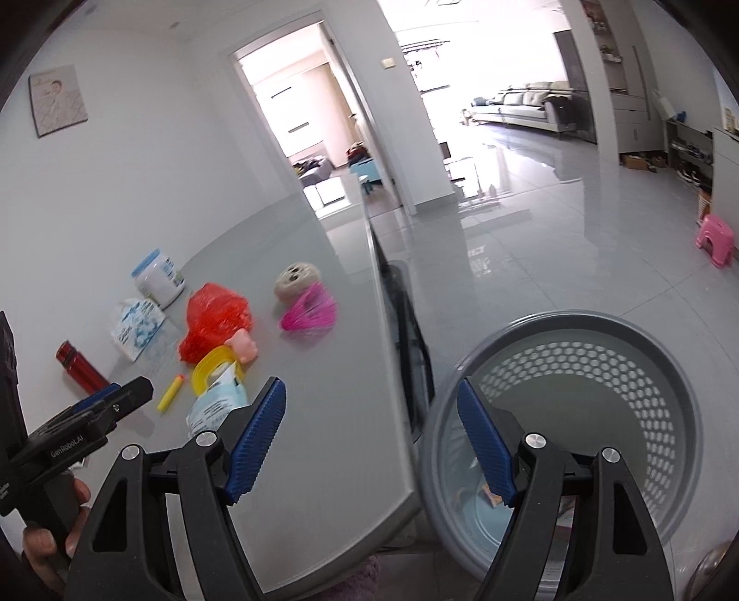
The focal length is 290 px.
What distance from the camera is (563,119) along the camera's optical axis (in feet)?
8.506

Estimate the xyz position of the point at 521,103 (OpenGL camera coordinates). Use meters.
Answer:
(2.802, 3.951, -3.611)

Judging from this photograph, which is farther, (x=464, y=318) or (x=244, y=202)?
(x=244, y=202)

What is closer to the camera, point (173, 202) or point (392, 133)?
point (173, 202)

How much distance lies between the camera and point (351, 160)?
3.666 meters

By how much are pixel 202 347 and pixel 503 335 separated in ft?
1.319

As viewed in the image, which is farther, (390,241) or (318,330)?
(390,241)

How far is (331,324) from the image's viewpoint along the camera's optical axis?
1.095 feet

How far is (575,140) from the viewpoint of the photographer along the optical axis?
2731 mm

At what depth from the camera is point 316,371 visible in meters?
0.287

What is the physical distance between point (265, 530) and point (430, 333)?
1.187m

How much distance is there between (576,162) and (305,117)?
5179 mm

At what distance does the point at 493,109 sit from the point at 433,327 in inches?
214.46

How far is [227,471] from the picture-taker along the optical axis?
0.208 ft

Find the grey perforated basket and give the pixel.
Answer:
(647, 333)

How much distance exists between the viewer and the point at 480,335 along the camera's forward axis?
46.09 inches

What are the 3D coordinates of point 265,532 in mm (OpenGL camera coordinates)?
(-85, -175, -168)

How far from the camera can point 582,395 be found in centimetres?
27.0
